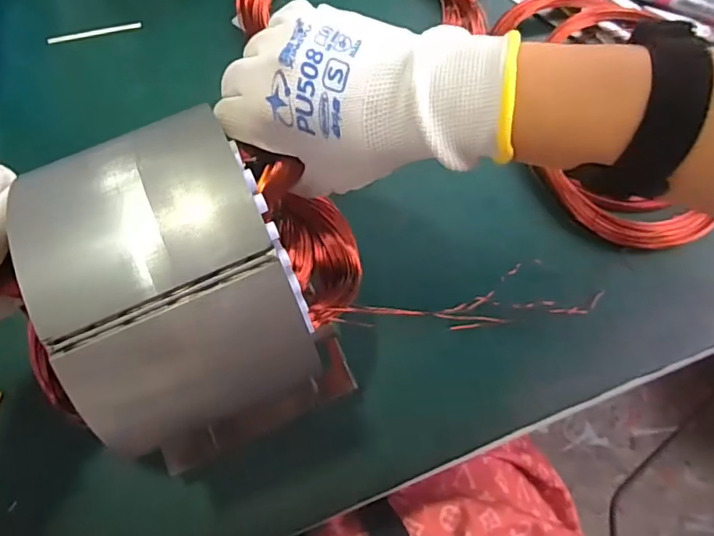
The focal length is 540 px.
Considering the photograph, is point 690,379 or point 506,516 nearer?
point 506,516

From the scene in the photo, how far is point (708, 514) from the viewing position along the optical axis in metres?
1.206

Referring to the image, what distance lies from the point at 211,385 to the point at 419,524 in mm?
302

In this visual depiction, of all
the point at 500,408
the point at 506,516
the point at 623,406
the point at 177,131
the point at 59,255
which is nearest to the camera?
the point at 59,255

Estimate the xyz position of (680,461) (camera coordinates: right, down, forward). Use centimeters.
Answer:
(64.3, 38.2, 122.8)

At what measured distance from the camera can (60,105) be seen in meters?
0.453

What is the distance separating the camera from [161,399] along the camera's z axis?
0.745 feet

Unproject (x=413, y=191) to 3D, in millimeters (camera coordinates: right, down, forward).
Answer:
(46, -67, 467)

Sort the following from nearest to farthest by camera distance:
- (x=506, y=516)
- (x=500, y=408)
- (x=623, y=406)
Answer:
(x=500, y=408) < (x=506, y=516) < (x=623, y=406)

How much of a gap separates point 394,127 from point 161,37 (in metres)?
0.343

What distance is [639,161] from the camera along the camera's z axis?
0.235m

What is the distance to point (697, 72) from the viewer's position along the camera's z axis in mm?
216

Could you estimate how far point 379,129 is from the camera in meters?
0.243

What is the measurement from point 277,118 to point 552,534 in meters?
0.444

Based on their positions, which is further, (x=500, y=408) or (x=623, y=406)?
(x=623, y=406)

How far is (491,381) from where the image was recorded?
0.439 meters

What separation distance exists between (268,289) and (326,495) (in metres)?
0.213

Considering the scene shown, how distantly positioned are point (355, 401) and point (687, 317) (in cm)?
26.6

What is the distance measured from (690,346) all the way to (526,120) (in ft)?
1.026

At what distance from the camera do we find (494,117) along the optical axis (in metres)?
0.229

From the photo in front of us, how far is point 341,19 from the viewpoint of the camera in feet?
0.829

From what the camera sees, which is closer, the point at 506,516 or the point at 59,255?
the point at 59,255

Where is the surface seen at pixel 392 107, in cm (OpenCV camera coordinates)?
(1.5, -7.2, 23.9)
